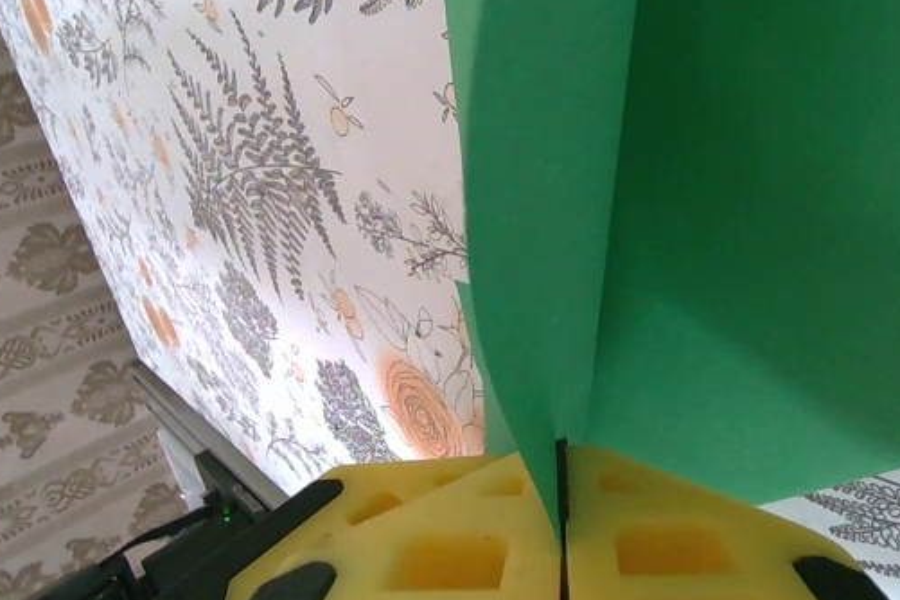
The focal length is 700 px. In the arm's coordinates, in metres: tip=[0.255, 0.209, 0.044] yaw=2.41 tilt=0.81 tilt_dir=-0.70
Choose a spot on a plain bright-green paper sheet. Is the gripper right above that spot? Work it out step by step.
Plain bright-green paper sheet: pixel (741, 4)
Going straight down, the gripper lands at: (686, 381)
Error right in the image ≈ 0.002 m
Error up in the image ≈ 0.058 m
Image right, in the arm's axes = (cos(yaw), sin(yaw)) = (cos(2.41), sin(2.41)) = (-0.744, 0.668)
Image up, in the arm's axes = (-sin(yaw), cos(yaw)) = (-0.668, -0.744)
Move = error right × image right + error up × image up = 0.002 × (-0.744, 0.668) + 0.058 × (-0.668, -0.744) = (-0.040, -0.042) m
Target = tip + move = (0.255, 0.209) + (-0.040, -0.042) = (0.215, 0.167) m
Length of the move = √((-0.040)² + (-0.042)²) = 0.058 m
Lined up (within 0.02 m)? 0.058 ≥ 0.02, so no
